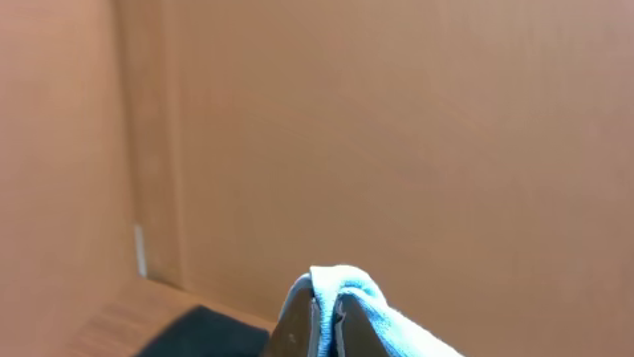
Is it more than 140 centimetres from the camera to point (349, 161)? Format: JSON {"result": false}
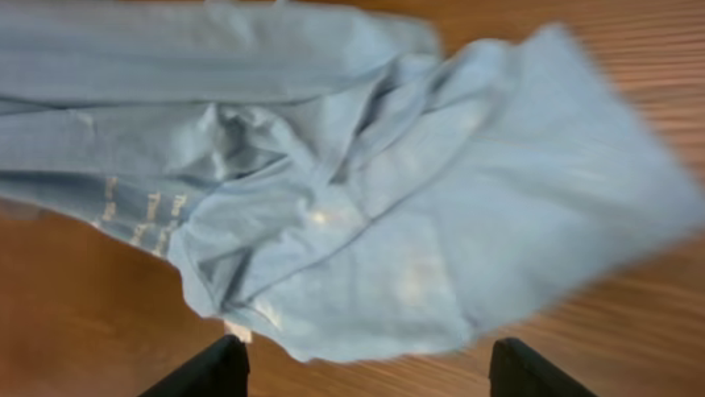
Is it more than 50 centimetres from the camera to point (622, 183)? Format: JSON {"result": false}
